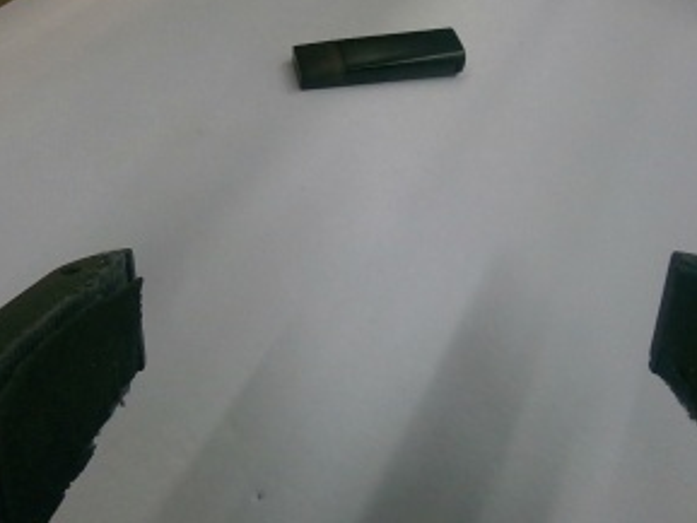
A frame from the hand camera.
What's the end-to-end length of the small black bar located at column 423, row 54 in inches? 2.4 inches end to end.
